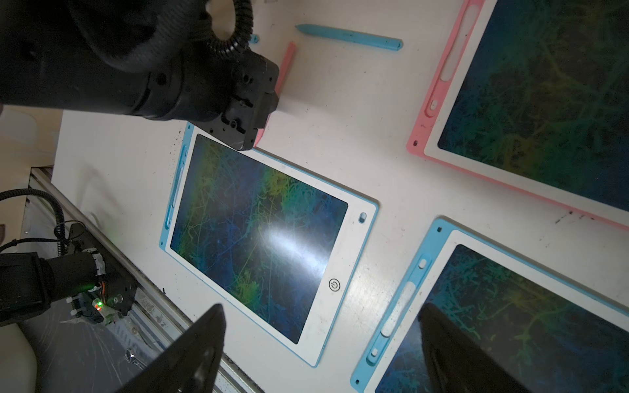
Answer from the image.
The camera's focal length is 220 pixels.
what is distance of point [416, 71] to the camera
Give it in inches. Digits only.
8.1
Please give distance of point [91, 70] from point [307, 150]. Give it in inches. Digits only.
6.8
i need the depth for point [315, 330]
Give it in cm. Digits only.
24.8
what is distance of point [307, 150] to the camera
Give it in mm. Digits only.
247
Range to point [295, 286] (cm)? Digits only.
25.5
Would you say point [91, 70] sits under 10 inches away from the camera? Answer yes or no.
yes
